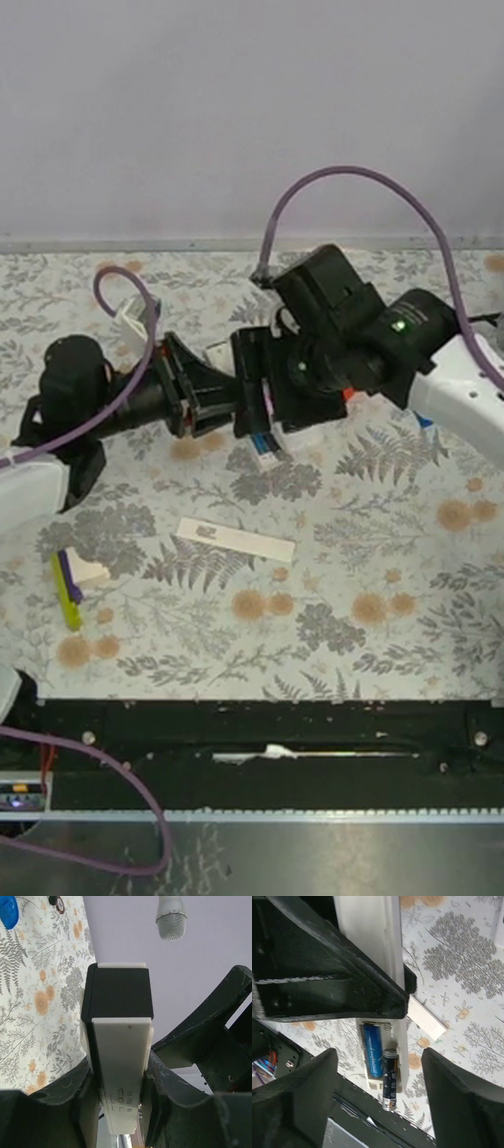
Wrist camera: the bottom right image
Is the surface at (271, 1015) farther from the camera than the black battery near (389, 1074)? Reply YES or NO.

NO.

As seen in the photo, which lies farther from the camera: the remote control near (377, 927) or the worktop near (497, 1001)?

The worktop.

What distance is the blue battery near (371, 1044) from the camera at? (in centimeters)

Approx. 15.0 centimeters.

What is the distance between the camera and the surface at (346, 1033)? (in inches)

Approx. 16.6 inches.

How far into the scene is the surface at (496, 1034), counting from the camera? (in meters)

Approx. 0.319 meters.

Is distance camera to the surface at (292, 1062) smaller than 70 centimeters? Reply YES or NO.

YES.

